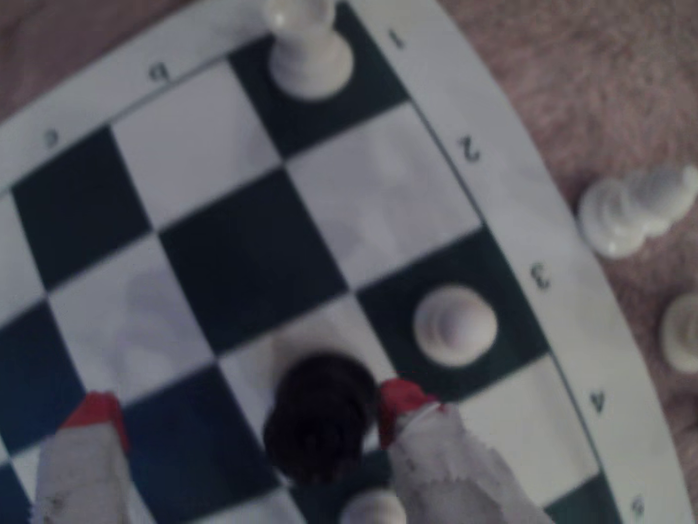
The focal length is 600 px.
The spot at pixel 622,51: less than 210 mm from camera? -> yes
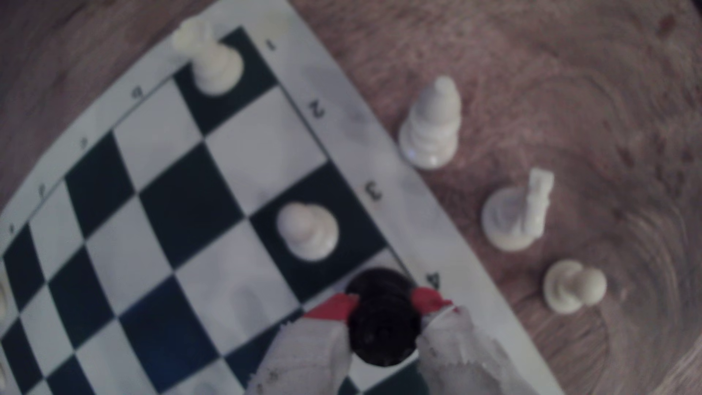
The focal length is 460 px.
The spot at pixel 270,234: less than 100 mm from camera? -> no
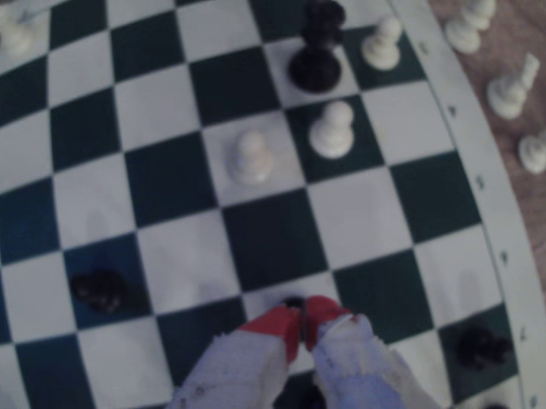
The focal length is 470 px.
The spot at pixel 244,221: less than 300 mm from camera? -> yes
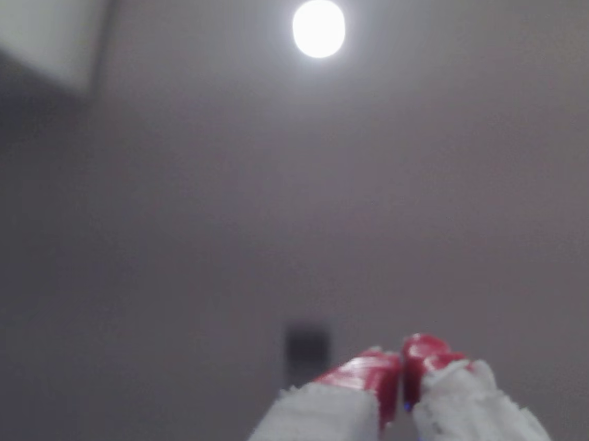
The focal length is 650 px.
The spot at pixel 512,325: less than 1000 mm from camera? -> yes
